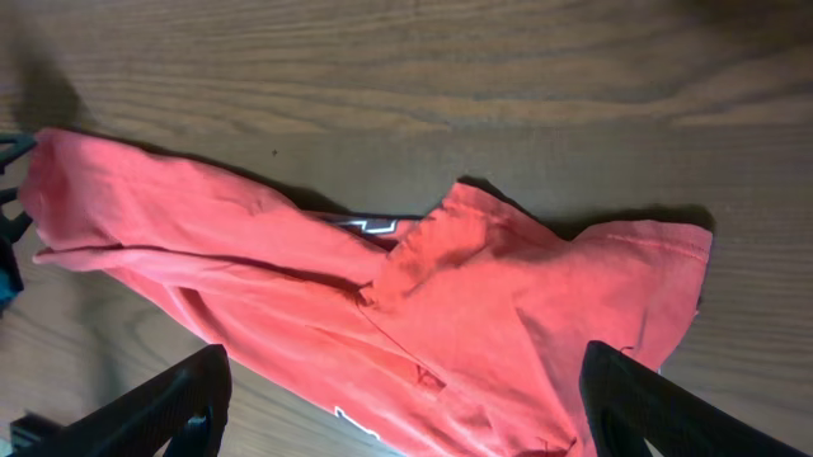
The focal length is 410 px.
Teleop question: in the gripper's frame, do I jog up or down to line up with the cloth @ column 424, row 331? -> down
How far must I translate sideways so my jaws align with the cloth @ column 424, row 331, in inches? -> right by 0.6 inches
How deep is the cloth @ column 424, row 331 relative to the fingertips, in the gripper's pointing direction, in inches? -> roughly 6.3 inches
